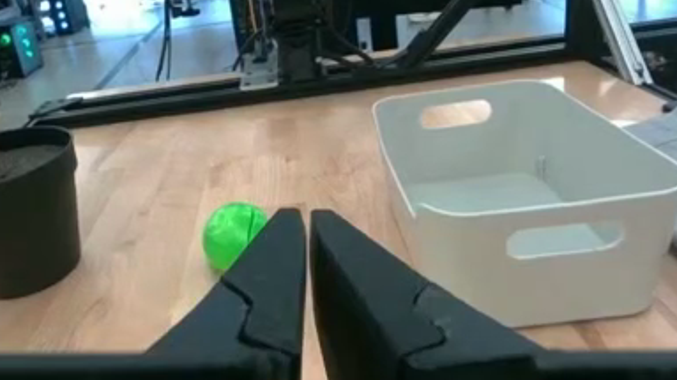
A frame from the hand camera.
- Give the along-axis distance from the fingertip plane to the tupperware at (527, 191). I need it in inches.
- 12.1 inches
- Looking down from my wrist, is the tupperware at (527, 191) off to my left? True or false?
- False
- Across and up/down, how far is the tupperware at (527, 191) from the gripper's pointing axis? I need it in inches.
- Right 7.8 inches, down 5.3 inches
